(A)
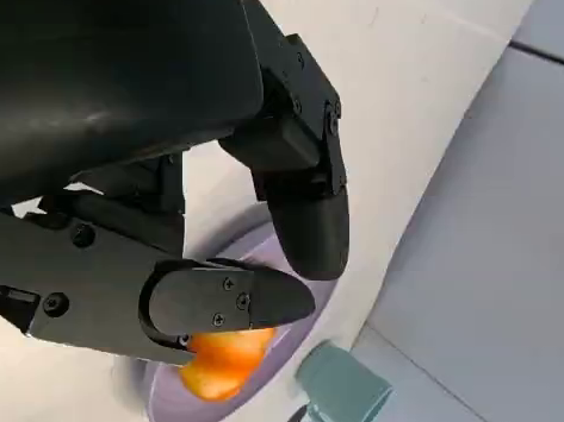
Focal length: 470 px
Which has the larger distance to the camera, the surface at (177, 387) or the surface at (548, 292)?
The surface at (548, 292)

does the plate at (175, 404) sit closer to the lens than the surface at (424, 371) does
Yep

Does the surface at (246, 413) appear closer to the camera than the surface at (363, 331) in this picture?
Yep

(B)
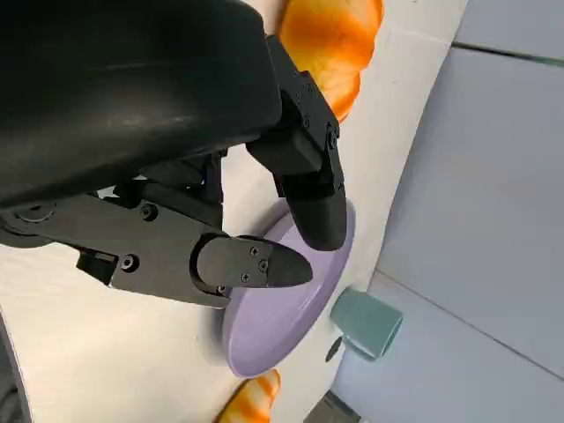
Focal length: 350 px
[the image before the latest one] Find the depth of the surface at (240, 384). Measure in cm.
30.2 cm

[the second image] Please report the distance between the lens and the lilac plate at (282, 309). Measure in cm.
37.3 cm

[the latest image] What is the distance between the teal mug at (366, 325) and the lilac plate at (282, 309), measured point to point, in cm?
18.7 cm

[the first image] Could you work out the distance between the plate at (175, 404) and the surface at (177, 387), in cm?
1.4 cm

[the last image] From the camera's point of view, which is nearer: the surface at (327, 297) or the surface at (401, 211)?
The surface at (327, 297)

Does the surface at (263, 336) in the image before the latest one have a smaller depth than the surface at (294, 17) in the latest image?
Nope

